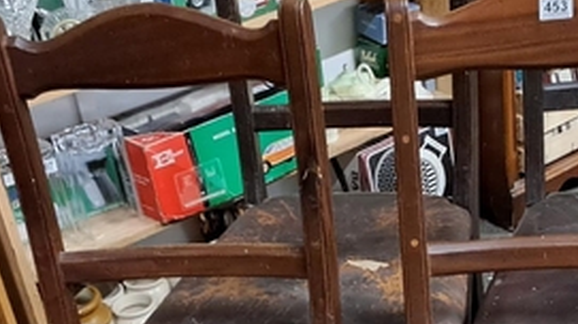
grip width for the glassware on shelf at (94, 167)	0.09 m
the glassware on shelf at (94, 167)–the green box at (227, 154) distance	0.19 m
